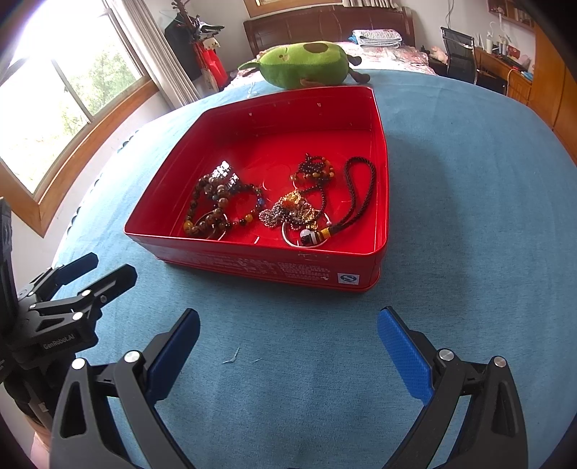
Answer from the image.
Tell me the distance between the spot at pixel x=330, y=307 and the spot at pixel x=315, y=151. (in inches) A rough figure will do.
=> 8 in
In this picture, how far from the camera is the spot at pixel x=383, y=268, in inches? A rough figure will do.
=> 7 in
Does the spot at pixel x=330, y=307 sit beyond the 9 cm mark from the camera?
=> yes
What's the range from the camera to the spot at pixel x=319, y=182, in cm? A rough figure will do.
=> 23 cm
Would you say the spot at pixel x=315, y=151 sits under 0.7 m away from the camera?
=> yes
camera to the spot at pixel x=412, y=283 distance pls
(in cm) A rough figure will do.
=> 16 cm
